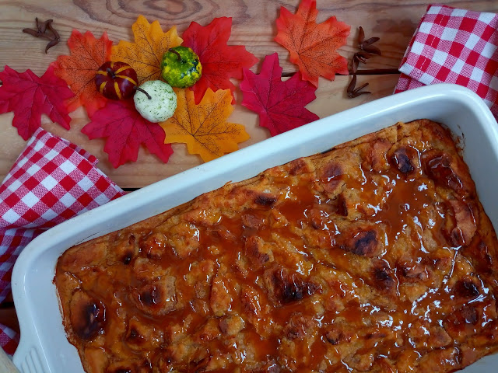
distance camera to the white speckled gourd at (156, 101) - 57.5 cm
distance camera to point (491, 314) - 53.2 cm
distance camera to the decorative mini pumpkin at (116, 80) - 58.2 cm
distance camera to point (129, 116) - 59.8 cm
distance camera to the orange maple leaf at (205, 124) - 59.6 cm
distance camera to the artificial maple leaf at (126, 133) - 59.6 cm
